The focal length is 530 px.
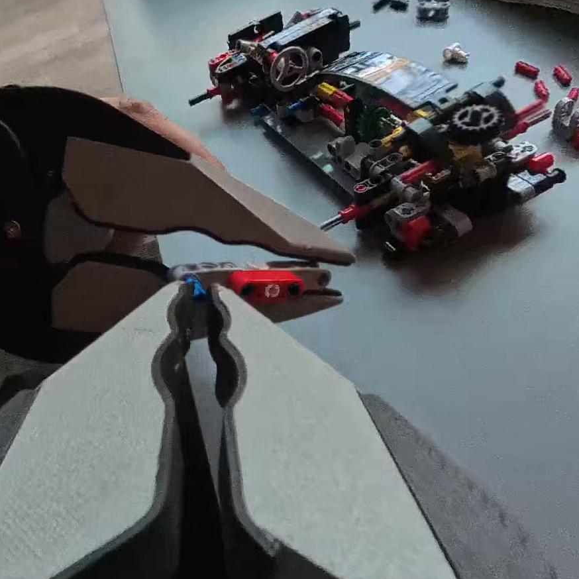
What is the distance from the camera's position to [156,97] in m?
0.427

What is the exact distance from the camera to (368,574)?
0.065 metres

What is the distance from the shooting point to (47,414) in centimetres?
8.3

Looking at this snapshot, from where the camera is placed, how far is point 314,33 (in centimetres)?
34.2

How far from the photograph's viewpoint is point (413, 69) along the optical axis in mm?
277

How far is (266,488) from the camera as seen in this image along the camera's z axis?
2.95 inches

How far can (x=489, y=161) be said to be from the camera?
0.258m

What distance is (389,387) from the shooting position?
228 millimetres
